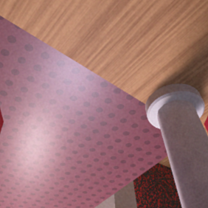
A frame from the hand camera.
What's the camera's distance to the spot at (52, 47)? [cm] Roughly is fine.
=> About 34 cm.
Tell me the distance from the viewpoint to the spot at (96, 70). [cm] Roughly is fine.
=> About 37 cm.
Quick one: depth of the spot at (120, 166)? [cm] Roughly is fine.
=> About 55 cm.
Estimate the true distance between the spot at (152, 85) and the spot at (75, 172). [cm] Roughly is fine.
=> About 28 cm.
What depth does the camera see the spot at (61, 9) at? [cm] Roughly is fine.
=> About 30 cm.
The spot at (52, 47) from the spot at (145, 185), distance? [cm] Roughly is fine.
=> About 185 cm.
